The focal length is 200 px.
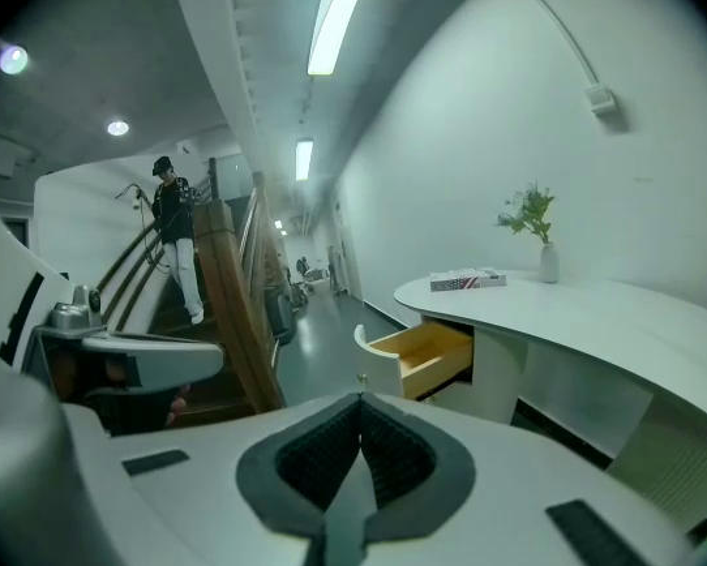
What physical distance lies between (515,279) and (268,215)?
2801 mm

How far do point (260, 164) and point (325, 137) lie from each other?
36.31 inches

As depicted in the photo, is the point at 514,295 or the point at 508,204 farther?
the point at 508,204

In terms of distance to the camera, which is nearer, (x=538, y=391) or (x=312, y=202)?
(x=538, y=391)

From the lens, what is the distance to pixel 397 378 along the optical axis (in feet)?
1.383

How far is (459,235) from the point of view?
1014 millimetres

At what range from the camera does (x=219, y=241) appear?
80.7 cm

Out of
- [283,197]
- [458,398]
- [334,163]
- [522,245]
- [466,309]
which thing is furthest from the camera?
[283,197]

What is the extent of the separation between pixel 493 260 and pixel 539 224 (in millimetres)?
374

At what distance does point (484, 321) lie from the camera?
352mm

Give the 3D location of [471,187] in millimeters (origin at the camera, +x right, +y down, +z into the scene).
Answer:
(583, -494, 856)

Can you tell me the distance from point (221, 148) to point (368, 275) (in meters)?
4.233

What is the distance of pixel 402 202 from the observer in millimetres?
1504

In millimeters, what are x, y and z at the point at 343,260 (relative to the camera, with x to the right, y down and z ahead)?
(-189, -442, 3806)

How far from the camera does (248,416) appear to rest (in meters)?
1.029

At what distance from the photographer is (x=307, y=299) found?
13.109 feet

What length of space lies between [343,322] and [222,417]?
1.758 m

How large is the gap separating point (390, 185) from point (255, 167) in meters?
1.919

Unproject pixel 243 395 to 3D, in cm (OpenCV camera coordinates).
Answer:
(-73.6, 72.5, 108.9)

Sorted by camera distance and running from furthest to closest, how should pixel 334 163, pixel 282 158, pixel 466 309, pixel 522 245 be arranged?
pixel 334 163, pixel 282 158, pixel 522 245, pixel 466 309

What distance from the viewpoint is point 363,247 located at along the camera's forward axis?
102.09 inches

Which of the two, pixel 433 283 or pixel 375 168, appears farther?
pixel 375 168

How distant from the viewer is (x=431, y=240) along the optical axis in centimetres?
127.0
